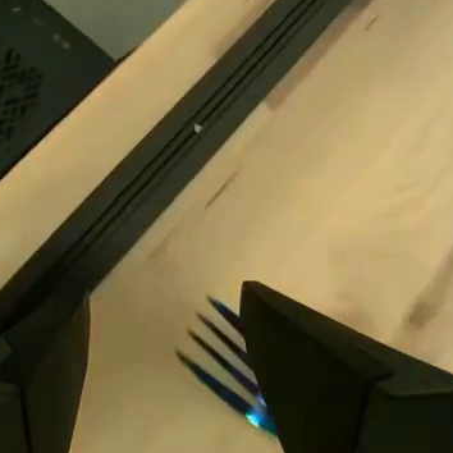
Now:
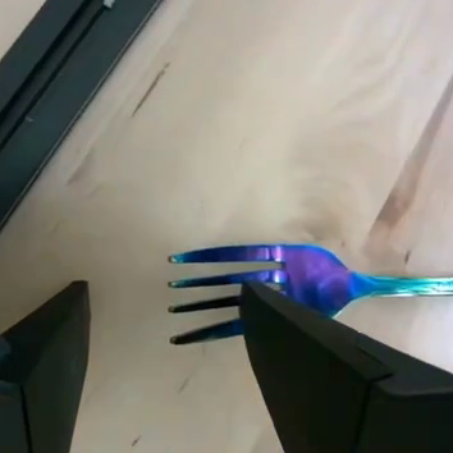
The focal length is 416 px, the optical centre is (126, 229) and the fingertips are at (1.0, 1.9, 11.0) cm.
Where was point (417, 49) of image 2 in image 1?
[449, 180]
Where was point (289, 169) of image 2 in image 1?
[329, 265]
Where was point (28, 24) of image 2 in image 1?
[143, 138]
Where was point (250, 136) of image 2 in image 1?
[298, 234]
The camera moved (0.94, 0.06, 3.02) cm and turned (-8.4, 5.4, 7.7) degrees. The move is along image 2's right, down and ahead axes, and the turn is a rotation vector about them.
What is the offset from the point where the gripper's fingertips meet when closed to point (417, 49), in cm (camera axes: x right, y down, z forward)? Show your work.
Same point in image 1: (449, 180)
Lens distortion: small
Corrected for the turn = (449, 180) rotated by (8.4, -5.4, -7.7) degrees = (387, 82)
Parallax in y = 82 − 49 = 33 px
Pixels from centre = 82 − 229 = -147 px
Depth = (focal length × move down − pixels from centre × move ahead) ÷ parallax = (416 × 0.06 − (-147) × 3.02) ÷ 33 = (24.96 − (-443.94)) ÷ 33 = 468.9 ÷ 33 = 14.2 cm
Right of the camera ≈ 10.1 cm
Down from the camera ≈ -6.3 cm
Offset = (right, down, depth) − fingertips = (10.1, -6.3, 14.2) − (1.0, 1.9, 11.0) = (9.1, -8.2, 3.2) cm
Between the fingers? no
